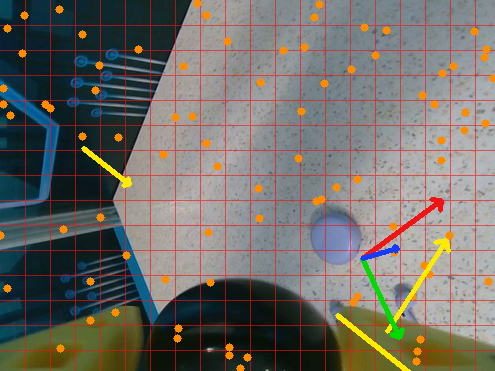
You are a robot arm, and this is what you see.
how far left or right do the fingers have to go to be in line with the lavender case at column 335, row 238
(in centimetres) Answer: right: 9.2cm
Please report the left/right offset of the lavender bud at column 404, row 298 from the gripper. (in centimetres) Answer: right: 14.1cm
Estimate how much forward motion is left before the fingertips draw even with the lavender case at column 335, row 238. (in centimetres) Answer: approximately 18.8cm
